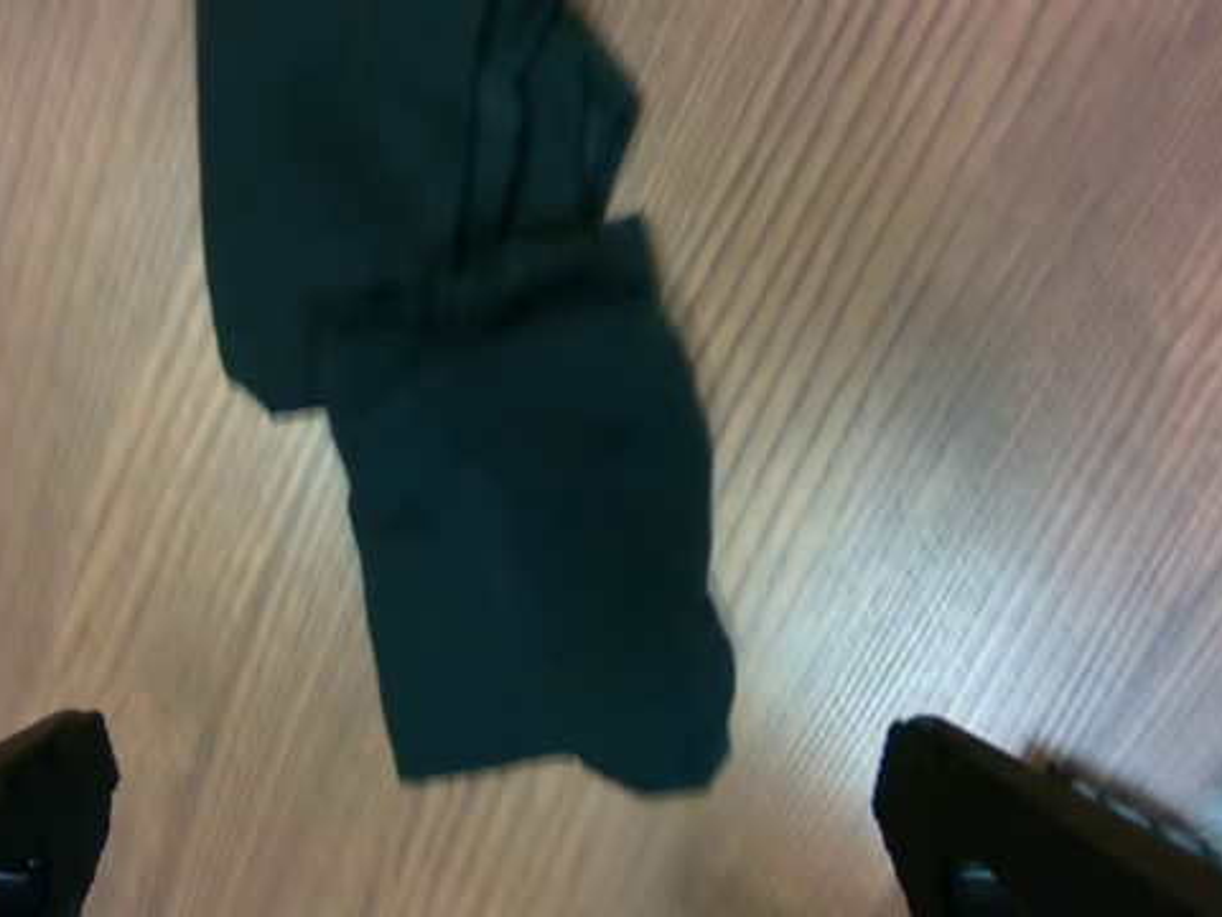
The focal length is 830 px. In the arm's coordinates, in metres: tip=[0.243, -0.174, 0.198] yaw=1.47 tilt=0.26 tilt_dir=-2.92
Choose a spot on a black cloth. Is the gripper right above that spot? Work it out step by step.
Black cloth: at (436, 296)
Going straight down, the gripper lands at: (543, 446)
Offset right in the picture: about -0.038 m
Offset up in the picture: about 0.052 m
Picture right, in the arm's axes = (cos(yaw), sin(yaw)) = (cos(1.47), sin(1.47)) = (0.101, 0.995)
Picture up, in the arm's axes = (-sin(yaw), cos(yaw)) = (-0.995, 0.101)
Move = offset right * picture right + offset up * picture up = -0.038 * (0.101, 0.995) + 0.052 * (-0.995, 0.101) = (-0.056, -0.033) m
New position = tip + move = (0.243, -0.174) + (-0.056, -0.033) = (0.187, -0.207) m
Distance to move = sqrt((-0.056)^2 + (-0.033)^2) = 0.065 m
Lined up (within 0.02 m)? 0.065 >= 0.02, so no
